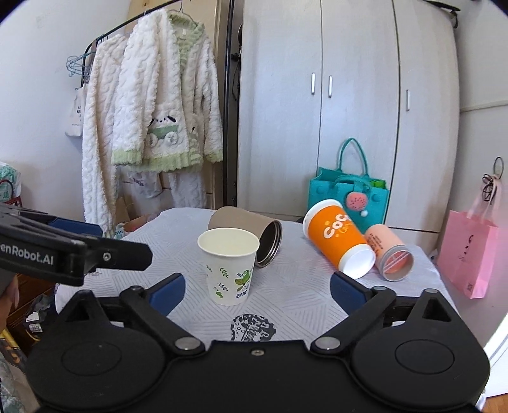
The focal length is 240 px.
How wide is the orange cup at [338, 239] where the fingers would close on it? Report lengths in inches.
Best guess: 2.7 in.
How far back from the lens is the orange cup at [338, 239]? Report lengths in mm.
Depth: 342 mm.
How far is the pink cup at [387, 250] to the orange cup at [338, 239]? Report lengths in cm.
Somewhere around 8.1 cm.
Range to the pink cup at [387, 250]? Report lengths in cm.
Close to 32.1 cm.
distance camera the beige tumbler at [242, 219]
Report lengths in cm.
Around 35.3 cm.
